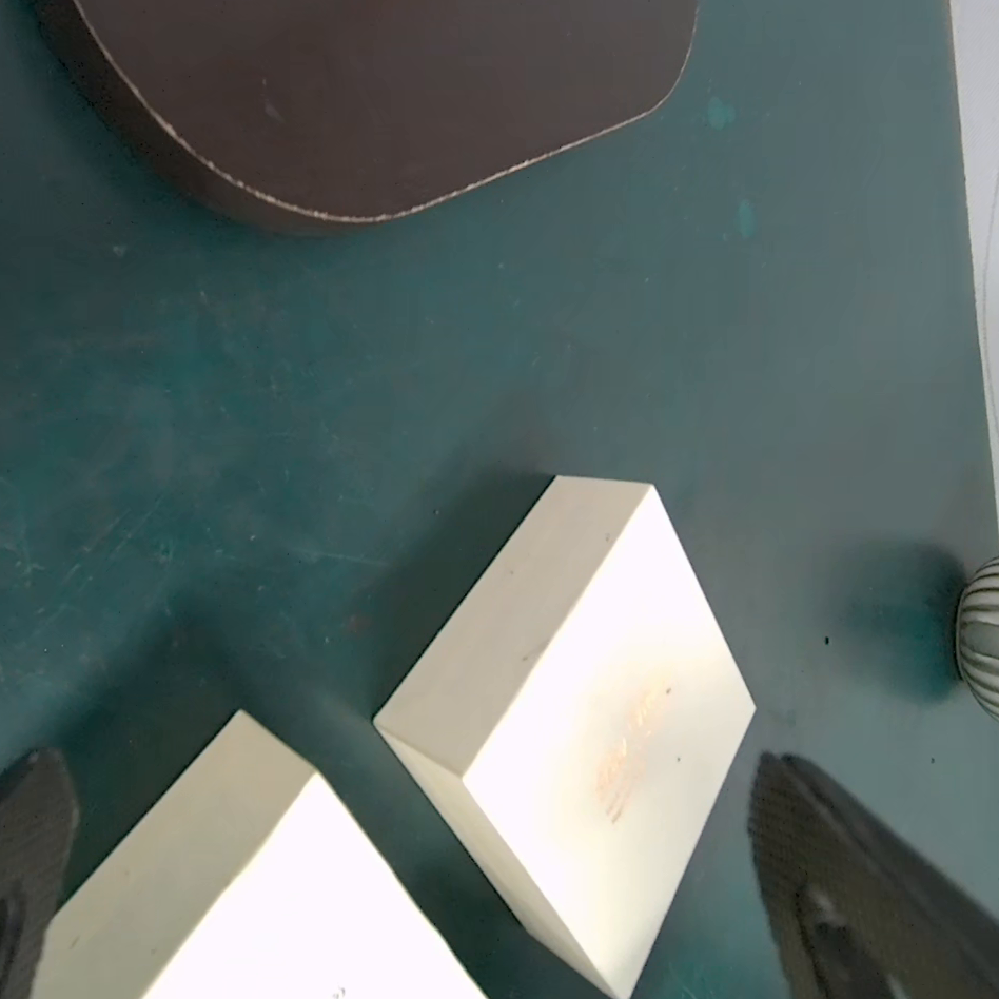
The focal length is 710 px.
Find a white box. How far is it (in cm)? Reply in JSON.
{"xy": [568, 715], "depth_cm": 17.2}
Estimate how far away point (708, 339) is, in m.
0.279
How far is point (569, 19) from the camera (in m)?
0.201
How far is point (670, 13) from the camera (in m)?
0.230
